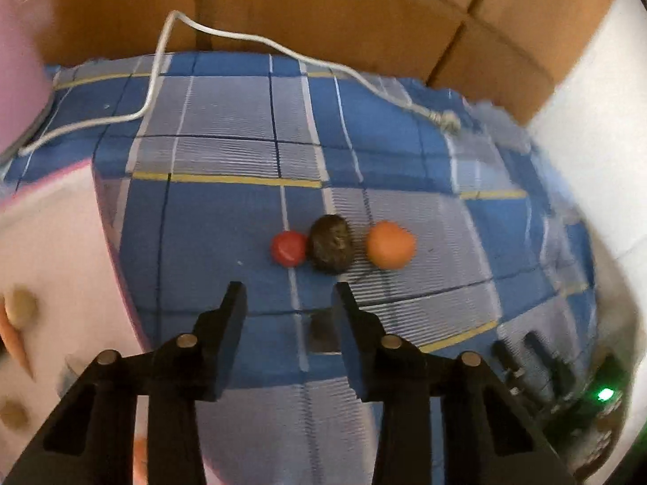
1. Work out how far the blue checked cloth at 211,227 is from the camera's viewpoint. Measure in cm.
20.0cm
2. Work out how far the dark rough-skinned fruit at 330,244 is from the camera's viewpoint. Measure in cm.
18.1cm
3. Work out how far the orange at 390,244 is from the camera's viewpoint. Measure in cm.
19.2cm
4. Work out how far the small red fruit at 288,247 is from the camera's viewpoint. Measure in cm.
18.6cm
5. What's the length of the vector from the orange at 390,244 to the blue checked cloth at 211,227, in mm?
134mm
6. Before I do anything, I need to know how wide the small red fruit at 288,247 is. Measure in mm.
25mm
